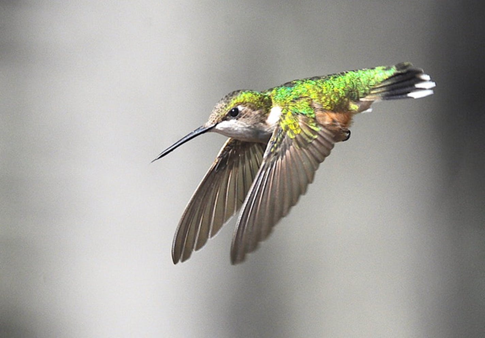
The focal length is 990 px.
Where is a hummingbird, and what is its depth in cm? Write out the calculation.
Pixel: (278, 149)
Edges: (173, 240), (408, 62)
Size in the image = √((408 − 173)² + (240 − 62)²) = 295 px
Physical size ≈ 8.5 cm
Depth = focal length × physical size / size in the image = 990 × 8.5 / 295 = 28.5 cm
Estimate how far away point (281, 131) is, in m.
0.27
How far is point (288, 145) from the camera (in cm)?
27.1
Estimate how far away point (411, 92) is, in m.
0.29
